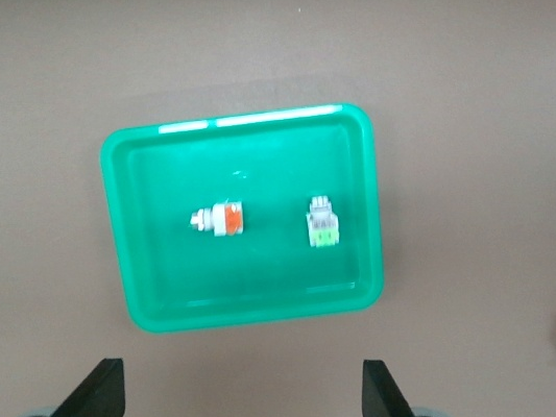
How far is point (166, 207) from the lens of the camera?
0.525 meters

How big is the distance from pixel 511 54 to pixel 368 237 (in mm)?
291

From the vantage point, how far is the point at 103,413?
0.130 meters

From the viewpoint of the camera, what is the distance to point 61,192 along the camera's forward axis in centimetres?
51.8

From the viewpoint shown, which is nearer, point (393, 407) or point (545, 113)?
point (393, 407)

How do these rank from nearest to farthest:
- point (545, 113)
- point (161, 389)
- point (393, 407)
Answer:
1. point (393, 407)
2. point (545, 113)
3. point (161, 389)

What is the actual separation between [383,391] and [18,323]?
580mm

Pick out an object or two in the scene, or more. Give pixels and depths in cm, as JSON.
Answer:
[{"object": "orange block", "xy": [220, 219], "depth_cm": 50.6}, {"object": "green tray", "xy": [247, 307], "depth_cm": 53.5}, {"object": "light-green block", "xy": [321, 223], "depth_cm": 50.6}]

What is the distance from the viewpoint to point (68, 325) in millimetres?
545

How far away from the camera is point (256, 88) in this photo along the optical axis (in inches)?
19.98

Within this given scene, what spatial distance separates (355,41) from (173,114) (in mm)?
243

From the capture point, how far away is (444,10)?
502mm

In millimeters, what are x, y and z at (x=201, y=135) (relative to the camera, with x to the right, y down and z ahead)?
(-95, -91, 502)

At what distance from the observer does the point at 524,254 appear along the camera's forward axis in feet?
1.813

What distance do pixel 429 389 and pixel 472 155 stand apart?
334 millimetres

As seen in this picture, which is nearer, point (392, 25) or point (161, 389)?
point (392, 25)

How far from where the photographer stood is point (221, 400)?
569mm

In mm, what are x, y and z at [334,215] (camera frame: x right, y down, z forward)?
(71, 9, 516)
